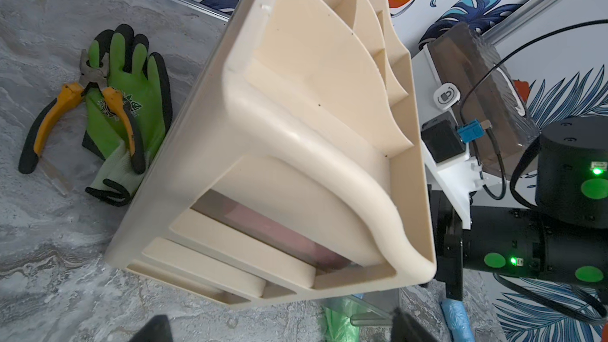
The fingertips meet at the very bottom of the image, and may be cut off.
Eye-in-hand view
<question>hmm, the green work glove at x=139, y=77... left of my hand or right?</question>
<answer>left</answer>
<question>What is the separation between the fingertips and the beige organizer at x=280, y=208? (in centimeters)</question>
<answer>6.0</answer>
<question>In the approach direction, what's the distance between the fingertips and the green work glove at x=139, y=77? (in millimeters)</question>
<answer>326</answer>
